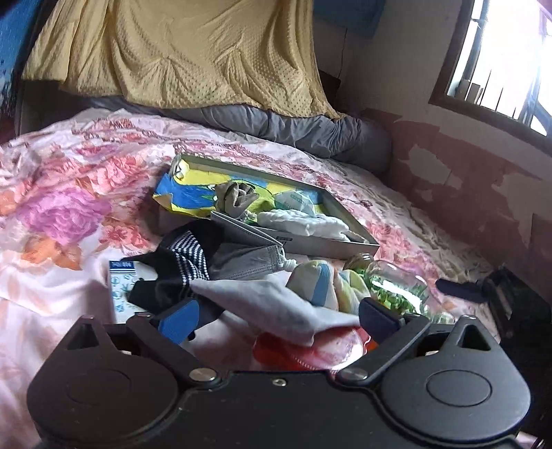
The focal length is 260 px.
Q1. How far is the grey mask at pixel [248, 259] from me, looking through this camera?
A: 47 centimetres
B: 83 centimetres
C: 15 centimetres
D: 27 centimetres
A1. D: 27 centimetres

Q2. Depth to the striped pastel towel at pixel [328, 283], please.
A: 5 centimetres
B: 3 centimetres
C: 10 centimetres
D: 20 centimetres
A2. D: 20 centimetres

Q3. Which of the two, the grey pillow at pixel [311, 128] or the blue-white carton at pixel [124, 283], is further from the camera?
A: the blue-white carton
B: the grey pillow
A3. B: the grey pillow

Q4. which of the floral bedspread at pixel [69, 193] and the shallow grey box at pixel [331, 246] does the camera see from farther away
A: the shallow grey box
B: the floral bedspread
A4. A: the shallow grey box

